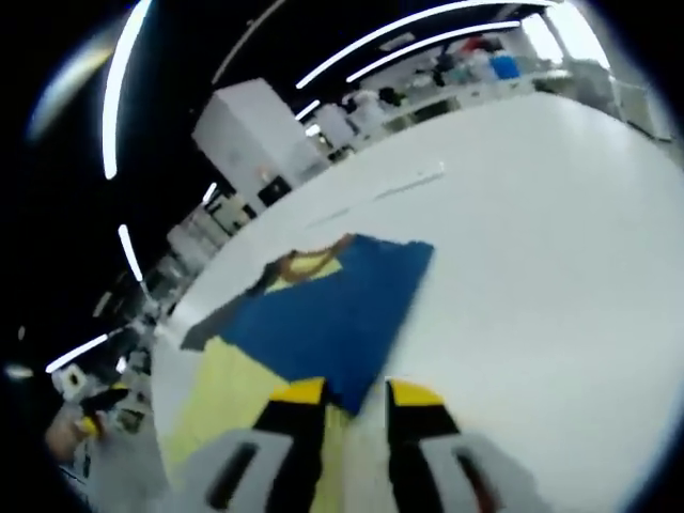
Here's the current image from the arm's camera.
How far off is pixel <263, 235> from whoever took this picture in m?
0.74 m
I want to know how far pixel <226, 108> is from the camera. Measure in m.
1.92 m
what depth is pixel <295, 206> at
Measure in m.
0.76 m
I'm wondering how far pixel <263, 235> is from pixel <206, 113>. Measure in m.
3.01 m
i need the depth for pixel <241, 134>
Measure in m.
2.19 m
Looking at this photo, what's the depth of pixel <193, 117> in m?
2.03 m
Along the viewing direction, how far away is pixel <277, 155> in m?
2.46 m
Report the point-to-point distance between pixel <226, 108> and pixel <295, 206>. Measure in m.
2.67 m
